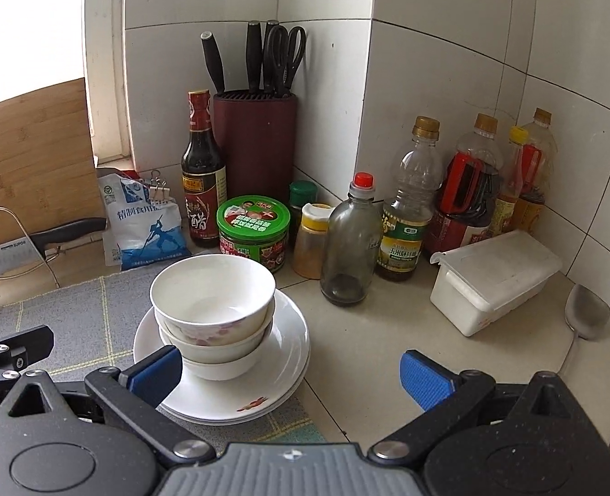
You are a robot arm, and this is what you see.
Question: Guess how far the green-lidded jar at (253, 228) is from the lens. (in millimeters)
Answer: 448 mm.

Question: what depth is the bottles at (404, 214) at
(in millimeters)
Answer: 444 mm.

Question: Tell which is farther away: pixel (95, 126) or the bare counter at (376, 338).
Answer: Pixel (95, 126).

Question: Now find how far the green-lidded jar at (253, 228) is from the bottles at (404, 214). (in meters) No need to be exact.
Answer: 0.20 m.

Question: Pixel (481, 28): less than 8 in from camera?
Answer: No.

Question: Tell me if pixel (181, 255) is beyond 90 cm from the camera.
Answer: No.

